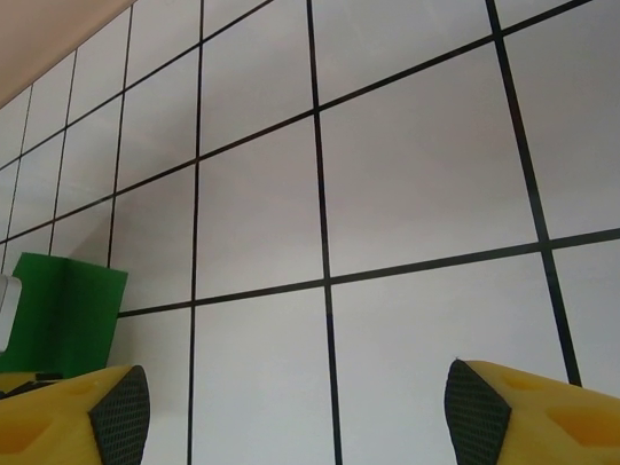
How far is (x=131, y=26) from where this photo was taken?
413mm

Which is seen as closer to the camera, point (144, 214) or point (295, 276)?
point (295, 276)

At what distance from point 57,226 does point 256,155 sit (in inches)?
9.61

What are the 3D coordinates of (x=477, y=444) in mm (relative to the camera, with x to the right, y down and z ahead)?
(30, 38, 83)

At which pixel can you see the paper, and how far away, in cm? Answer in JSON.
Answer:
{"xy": [70, 307], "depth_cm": 32.3}

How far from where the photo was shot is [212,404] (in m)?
0.258

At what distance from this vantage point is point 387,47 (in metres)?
0.242

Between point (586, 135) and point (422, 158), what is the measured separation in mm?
66

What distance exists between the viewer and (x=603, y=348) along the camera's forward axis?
163 millimetres

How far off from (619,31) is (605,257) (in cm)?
9.1

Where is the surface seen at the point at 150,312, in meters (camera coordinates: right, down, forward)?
(-0.110, 0.055, 0.307)

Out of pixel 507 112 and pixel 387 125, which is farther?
pixel 387 125

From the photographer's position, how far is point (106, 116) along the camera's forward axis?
1.319ft

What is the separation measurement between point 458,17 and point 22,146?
19.42 inches

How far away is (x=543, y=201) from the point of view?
0.184 m

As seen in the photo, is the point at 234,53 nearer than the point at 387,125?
No

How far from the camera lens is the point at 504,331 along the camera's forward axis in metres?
0.182

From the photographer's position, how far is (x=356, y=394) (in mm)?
211
